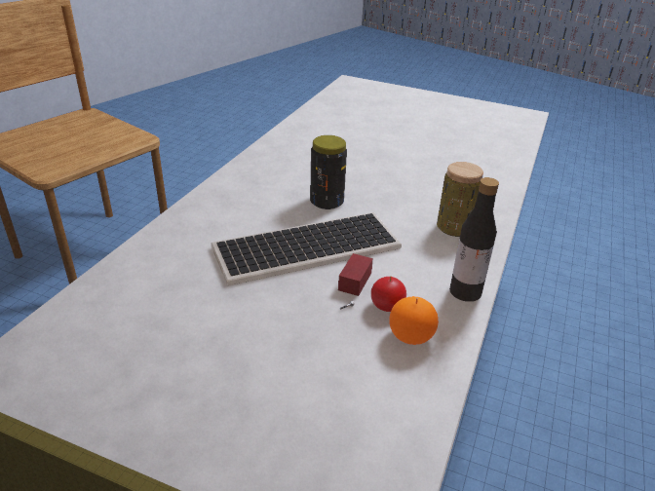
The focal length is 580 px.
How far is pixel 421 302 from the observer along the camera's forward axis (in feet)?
3.047

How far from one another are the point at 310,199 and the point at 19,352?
648mm

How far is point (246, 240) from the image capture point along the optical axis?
115.8cm

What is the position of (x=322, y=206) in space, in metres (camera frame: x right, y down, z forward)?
(-0.011, -0.087, 1.284)

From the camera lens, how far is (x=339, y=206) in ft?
4.253

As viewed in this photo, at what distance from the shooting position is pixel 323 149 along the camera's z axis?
121.0cm

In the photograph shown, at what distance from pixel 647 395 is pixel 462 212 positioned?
100.2 centimetres

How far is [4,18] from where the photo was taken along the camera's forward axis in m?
1.814

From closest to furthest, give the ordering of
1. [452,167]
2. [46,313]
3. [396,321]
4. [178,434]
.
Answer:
[178,434]
[396,321]
[46,313]
[452,167]

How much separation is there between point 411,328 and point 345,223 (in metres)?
0.368

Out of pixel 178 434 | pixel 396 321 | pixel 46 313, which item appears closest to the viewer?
pixel 178 434

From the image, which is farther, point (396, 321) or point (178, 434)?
point (396, 321)

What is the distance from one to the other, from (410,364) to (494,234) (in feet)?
0.868

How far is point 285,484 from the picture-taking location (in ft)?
2.425

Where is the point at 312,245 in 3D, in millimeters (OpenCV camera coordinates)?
(-30, -1, 1149)

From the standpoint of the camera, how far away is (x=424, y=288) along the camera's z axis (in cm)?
107.4

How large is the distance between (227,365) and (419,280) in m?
0.400

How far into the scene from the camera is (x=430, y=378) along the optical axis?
2.930 ft

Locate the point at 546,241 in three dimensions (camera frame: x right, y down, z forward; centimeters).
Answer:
(90.5, -1.8, 237.2)

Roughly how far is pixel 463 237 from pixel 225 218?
52.1 cm

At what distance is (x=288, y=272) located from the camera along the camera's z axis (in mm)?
1097

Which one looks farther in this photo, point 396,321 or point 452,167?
point 452,167
